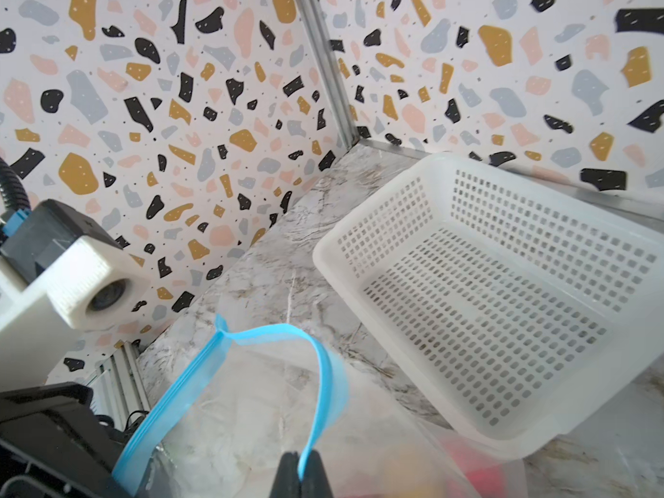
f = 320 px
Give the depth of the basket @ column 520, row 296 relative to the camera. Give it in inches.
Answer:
17
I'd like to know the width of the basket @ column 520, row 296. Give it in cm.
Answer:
37
